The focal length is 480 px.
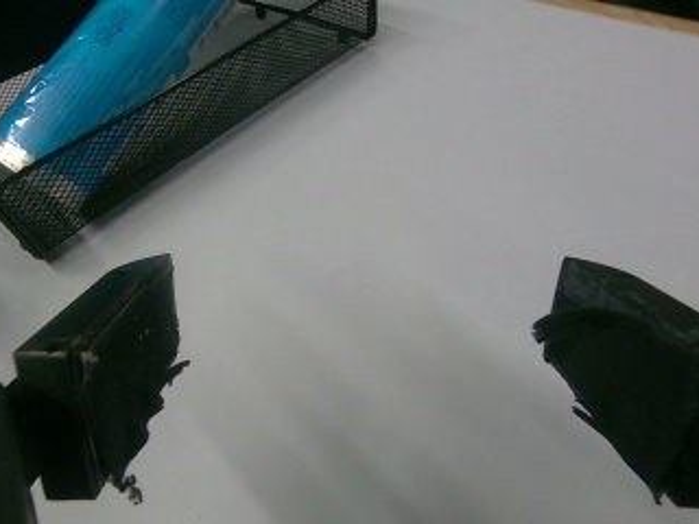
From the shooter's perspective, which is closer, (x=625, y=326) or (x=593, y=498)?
(x=625, y=326)

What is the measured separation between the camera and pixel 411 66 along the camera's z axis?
14.52 inches

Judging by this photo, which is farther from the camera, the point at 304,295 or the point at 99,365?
the point at 304,295

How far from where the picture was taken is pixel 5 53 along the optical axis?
0.40 m

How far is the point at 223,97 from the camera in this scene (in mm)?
295

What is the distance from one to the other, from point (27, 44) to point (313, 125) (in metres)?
0.29

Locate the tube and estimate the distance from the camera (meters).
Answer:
(108, 60), 0.247 meters

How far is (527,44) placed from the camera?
1.236ft

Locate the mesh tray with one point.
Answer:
(180, 121)

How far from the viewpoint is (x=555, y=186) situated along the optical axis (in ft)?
0.91

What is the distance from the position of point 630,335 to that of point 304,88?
0.33 meters

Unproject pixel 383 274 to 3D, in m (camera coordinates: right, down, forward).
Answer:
(0.017, 0.006, 0.247)

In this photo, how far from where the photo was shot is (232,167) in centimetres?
30.9

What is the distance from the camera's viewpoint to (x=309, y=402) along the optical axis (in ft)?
0.68

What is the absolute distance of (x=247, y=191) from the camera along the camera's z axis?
0.29 metres

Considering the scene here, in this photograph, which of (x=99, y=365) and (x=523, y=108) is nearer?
(x=99, y=365)

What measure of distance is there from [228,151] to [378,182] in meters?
0.11

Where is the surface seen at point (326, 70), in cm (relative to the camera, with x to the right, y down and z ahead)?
(-1.9, -15.1, 37.3)

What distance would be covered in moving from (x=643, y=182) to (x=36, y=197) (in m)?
0.33
